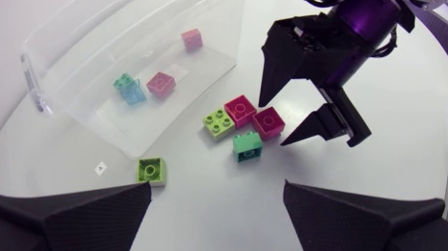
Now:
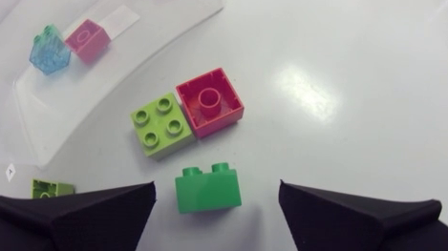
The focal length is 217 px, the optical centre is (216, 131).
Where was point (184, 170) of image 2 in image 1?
[235, 136]
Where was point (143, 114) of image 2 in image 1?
[210, 117]
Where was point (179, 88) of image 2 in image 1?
[225, 105]
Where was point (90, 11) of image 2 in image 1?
[151, 66]
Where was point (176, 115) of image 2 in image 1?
[226, 116]
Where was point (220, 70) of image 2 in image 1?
[243, 95]
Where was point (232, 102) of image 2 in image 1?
[251, 108]
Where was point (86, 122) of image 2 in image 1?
[169, 129]
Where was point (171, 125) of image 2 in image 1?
[225, 120]
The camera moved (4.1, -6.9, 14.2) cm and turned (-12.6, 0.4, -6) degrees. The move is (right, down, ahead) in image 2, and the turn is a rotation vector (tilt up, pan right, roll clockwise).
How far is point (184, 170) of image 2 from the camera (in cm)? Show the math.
Match in image 1: (235, 136)
Lens distortion: small
Corrected for the turn = (235, 136) rotated by (12.6, -0.4, 6) degrees = (236, 90)
Disparity in y = 90 - 170 = -80 px
Pixels from centre = 90 - 131 = -41 px
Depth = (focal length * move down - pixels from centre * move ahead) / disparity = (217 * (-6.9) - (-41) * 14.2) / (-80) = (-1497.3 - (-582.2)) / (-80) = -915.1 / (-80) = 11.4 cm
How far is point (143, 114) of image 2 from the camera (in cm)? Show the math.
Match in image 1: (210, 117)
Lens distortion: small
Corrected for the turn = (210, 117) rotated by (12.6, -0.4, 6) degrees = (212, 67)
Disparity in x = 212 - 143 = 69 px
Pixels from centre = 212 - 216 = -4 px
Depth = (focal length * move right - pixels from centre * move ahead) / disparity = (217 * 4.1 - (-4) * 14.2) / 69 = (889.7 - (-56.8)) / 69 = 946.5 / 69 = 13.7 cm
